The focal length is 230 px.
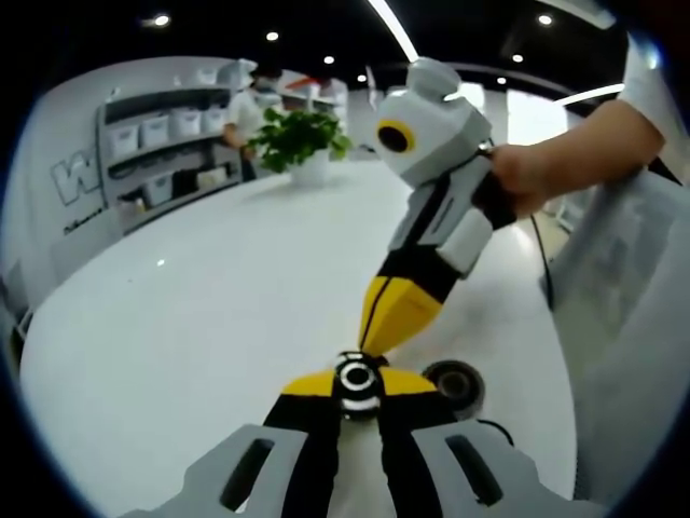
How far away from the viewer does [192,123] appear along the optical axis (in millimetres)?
1402

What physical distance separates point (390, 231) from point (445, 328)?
8.34 inches

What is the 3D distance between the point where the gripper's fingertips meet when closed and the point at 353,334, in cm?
6.1

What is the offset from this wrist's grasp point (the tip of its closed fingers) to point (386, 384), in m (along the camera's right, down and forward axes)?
(0.012, -0.006, -0.025)

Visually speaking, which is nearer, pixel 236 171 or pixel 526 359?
pixel 526 359

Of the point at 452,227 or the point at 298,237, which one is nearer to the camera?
the point at 452,227

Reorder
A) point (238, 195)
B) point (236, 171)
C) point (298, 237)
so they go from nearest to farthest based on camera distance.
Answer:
point (298, 237), point (238, 195), point (236, 171)

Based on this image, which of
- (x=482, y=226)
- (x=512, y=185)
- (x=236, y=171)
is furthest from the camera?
(x=236, y=171)

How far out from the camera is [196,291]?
0.24 m

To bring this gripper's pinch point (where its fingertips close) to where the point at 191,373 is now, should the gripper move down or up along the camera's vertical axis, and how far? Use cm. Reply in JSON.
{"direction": "down", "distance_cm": 2.8}

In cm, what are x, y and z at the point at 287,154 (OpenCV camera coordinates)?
(-21.1, -36.0, 66.6)

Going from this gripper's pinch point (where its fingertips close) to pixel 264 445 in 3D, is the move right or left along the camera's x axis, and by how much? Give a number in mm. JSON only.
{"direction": "left", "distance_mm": 32}

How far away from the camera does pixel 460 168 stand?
0.413 feet

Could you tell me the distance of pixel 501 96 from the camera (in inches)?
119.91

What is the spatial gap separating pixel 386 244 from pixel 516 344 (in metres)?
0.21

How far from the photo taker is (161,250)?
0.37 meters

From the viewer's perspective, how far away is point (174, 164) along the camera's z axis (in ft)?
5.80

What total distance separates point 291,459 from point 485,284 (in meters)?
0.24

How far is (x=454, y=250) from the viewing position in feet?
0.34

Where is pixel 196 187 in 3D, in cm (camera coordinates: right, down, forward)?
(-156.7, -78.8, 183.2)

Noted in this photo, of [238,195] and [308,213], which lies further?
[238,195]

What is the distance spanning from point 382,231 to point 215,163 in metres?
2.83

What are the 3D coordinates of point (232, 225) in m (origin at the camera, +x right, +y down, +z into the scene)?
(-0.269, -0.090, 0.460)

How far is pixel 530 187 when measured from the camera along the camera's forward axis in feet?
0.41

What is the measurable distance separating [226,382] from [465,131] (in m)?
0.23

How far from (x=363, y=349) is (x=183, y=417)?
5.48 inches

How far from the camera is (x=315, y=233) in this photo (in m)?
0.36
